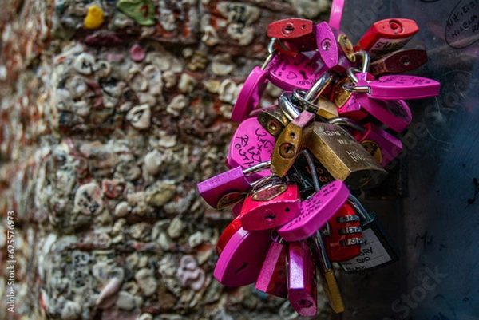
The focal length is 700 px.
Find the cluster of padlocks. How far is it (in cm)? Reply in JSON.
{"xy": [315, 157], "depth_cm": 40.3}
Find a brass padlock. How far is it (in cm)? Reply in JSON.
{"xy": [343, 156], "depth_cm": 38.3}
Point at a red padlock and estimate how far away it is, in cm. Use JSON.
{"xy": [343, 235], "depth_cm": 38.9}
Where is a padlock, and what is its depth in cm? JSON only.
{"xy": [396, 88], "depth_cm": 39.6}
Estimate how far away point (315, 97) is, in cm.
42.5
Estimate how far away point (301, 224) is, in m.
0.355
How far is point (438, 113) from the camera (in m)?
0.439
